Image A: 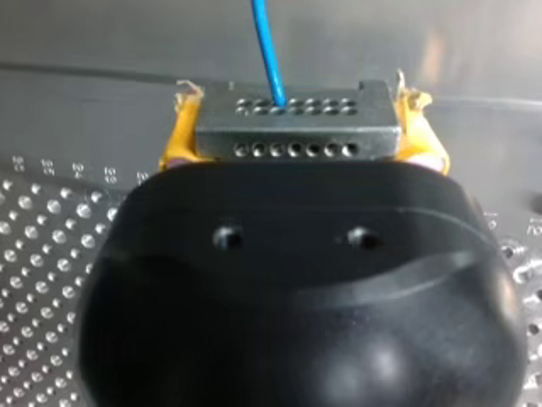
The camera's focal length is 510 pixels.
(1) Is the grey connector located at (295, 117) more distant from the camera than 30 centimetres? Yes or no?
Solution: no
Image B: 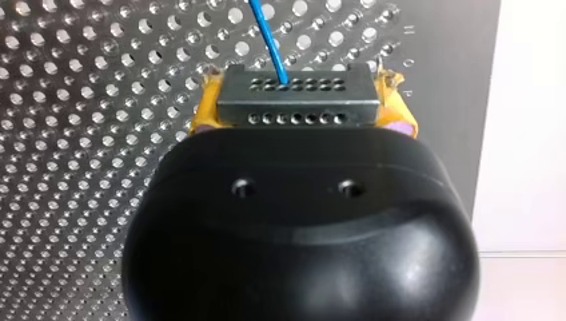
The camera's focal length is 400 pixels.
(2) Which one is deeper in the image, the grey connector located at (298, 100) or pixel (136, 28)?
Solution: pixel (136, 28)
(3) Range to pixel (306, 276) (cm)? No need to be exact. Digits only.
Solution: 8
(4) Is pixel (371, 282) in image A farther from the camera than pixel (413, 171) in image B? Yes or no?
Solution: no
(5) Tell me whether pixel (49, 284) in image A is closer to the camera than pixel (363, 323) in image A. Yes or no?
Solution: no
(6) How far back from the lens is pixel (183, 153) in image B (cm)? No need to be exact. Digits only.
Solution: 11
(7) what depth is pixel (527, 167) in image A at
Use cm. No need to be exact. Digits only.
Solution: 22
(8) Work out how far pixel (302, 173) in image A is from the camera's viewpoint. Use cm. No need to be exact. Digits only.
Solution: 9
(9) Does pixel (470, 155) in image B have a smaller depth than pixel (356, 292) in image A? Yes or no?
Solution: no
